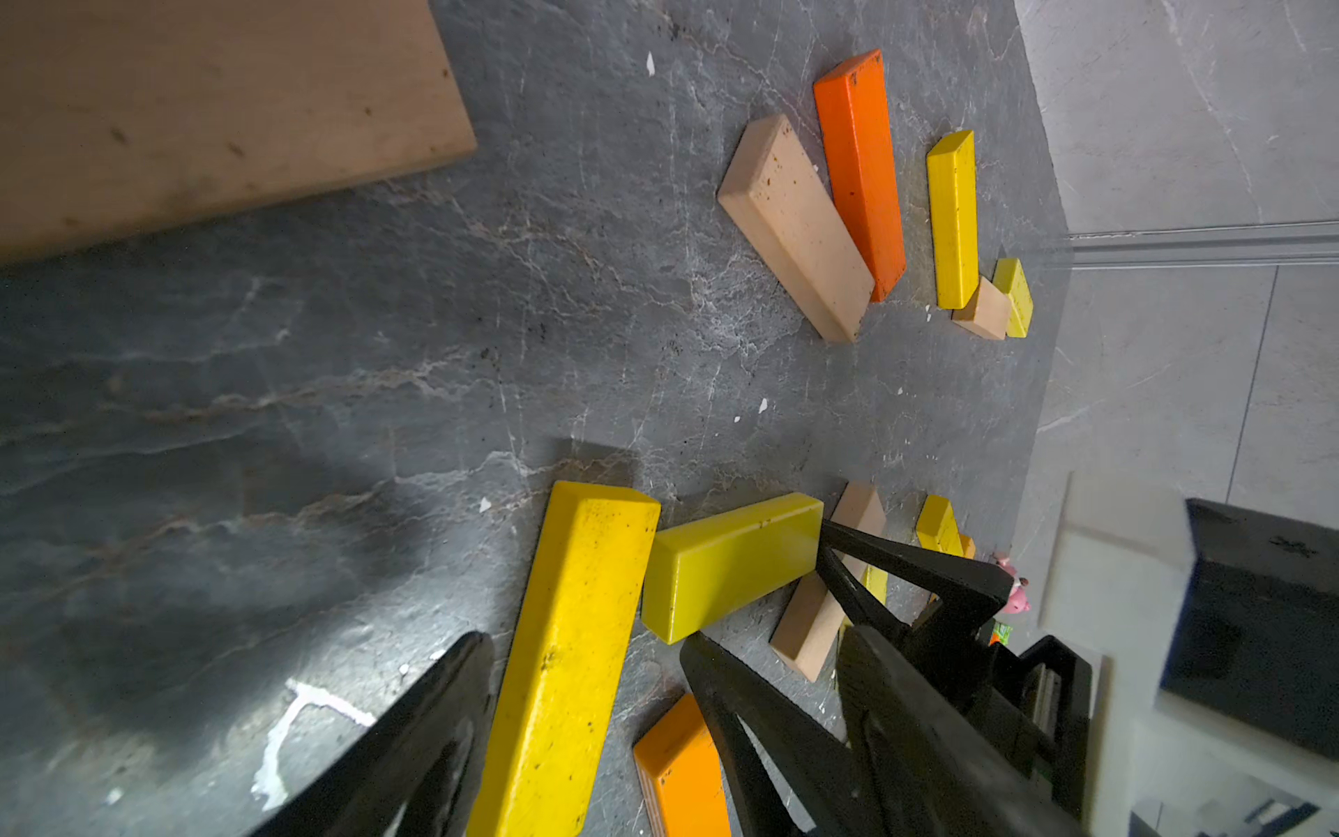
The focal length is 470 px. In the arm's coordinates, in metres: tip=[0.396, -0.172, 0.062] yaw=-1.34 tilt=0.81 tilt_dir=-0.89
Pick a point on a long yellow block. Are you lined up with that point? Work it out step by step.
Long yellow block: at (950, 161)
Where the gripper would land if lowered straight down: (582, 601)
Gap right in the picture ≈ 0.229 m
Gap up in the picture ≈ 0.144 m
Picture right, in the arm's axes = (cos(yaw), sin(yaw)) = (cos(-1.34), sin(-1.34)) = (0.229, -0.973)
Picture up, in the arm's axes = (-sin(yaw), cos(yaw)) = (0.973, 0.229)
Move = gap right × picture right + gap up × picture up = 0.229 × (0.229, -0.973) + 0.144 × (0.973, 0.229) = (0.193, -0.190) m
Target = tip + move = (0.396, -0.172) + (0.193, -0.190) = (0.589, -0.362) m
Distance to move = √(0.193² + (-0.190)²) = 0.271 m
Lined up (within 0.02 m)? 0.271 ≥ 0.02, so no
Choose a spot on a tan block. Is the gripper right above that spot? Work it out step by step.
Tan block: at (774, 199)
Where the gripper would land if lowered straight down: (582, 601)
Gap right in the picture ≈ 0.071 m
Gap up in the picture ≈ 0.101 m
Picture right, in the arm's axes = (cos(yaw), sin(yaw)) = (cos(-1.34), sin(-1.34)) = (0.229, -0.973)
Picture up, in the arm's axes = (-sin(yaw), cos(yaw)) = (0.973, 0.229)
Move = gap right × picture right + gap up × picture up = 0.071 × (0.229, -0.973) + 0.101 × (0.973, 0.229) = (0.115, -0.046) m
Target = tip + move = (0.396, -0.172) + (0.115, -0.046) = (0.511, -0.218) m
Distance to move = √(0.115² + (-0.046)²) = 0.124 m
Lined up (within 0.02 m)? 0.124 ≥ 0.02, so no
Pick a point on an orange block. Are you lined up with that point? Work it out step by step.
Orange block: at (848, 91)
Where the gripper would land if lowered straight down: (582, 601)
Gap right in the picture ≈ 0.113 m
Gap up in the picture ≈ 0.142 m
Picture right, in the arm's axes = (cos(yaw), sin(yaw)) = (cos(-1.34), sin(-1.34)) = (0.229, -0.973)
Picture up, in the arm's axes = (-sin(yaw), cos(yaw)) = (0.973, 0.229)
Move = gap right × picture right + gap up × picture up = 0.113 × (0.229, -0.973) + 0.142 × (0.973, 0.229) = (0.164, -0.077) m
Target = tip + move = (0.396, -0.172) + (0.164, -0.077) = (0.560, -0.249) m
Distance to move = √(0.164² + (-0.077)²) = 0.181 m
Lined up (within 0.02 m)? 0.181 ≥ 0.02, so no
